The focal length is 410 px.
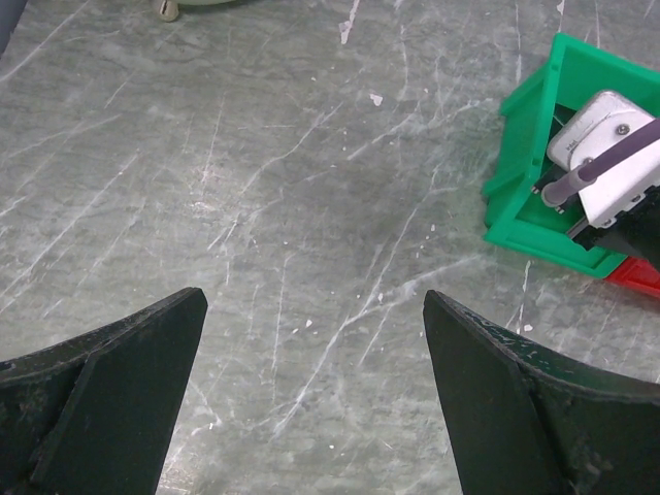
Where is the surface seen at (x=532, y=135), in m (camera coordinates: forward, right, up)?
(0.334, 0.169, 0.095)

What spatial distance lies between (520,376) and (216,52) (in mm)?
386

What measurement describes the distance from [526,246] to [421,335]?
0.121 meters

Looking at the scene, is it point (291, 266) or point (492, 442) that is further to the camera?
point (291, 266)

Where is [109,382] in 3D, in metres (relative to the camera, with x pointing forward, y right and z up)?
(0.090, -0.049, -0.030)

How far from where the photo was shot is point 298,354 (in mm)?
339

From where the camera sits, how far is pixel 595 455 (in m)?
0.061

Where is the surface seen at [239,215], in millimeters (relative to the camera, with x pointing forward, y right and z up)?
(351, -78, 31)

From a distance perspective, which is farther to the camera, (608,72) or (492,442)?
(608,72)

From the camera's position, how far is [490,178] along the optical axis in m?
0.395

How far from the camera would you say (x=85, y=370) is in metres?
0.083

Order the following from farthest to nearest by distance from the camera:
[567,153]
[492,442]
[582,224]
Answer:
[582,224] → [567,153] → [492,442]

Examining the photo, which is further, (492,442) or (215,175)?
(215,175)

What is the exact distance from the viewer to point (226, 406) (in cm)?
32.4

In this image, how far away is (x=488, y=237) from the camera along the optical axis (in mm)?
354

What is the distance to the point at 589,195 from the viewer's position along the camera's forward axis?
212mm

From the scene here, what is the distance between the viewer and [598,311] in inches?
15.34

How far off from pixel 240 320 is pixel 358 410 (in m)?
0.125

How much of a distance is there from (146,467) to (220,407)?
0.744ft

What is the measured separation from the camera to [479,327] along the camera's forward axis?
0.111m

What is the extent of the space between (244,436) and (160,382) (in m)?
0.234

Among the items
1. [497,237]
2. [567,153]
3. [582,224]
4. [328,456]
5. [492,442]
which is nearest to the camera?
[492,442]

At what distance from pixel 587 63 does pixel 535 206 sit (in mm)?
131
